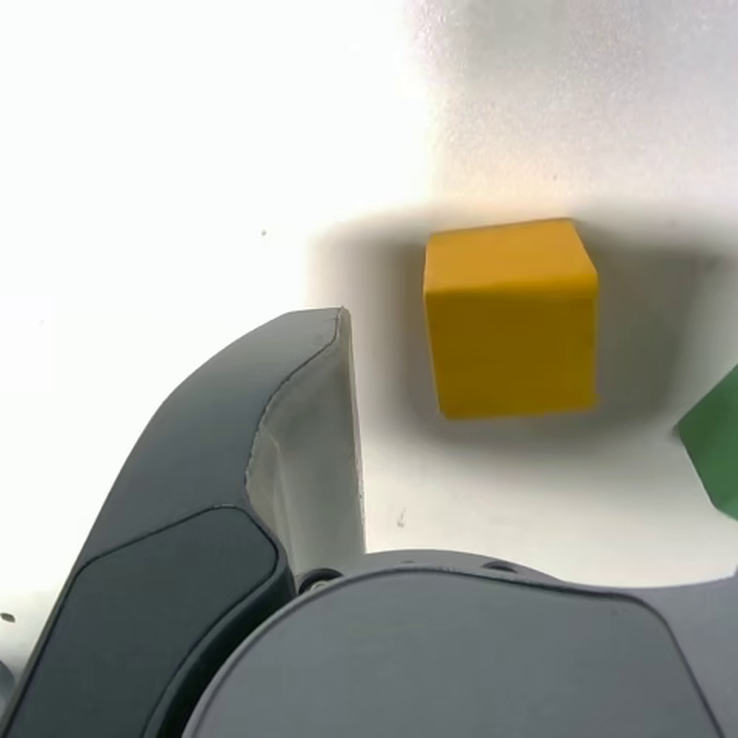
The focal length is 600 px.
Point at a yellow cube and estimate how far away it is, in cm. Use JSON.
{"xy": [509, 291], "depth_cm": 14.3}
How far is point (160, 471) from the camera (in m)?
0.082
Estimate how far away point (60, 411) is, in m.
0.240
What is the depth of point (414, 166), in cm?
16.8
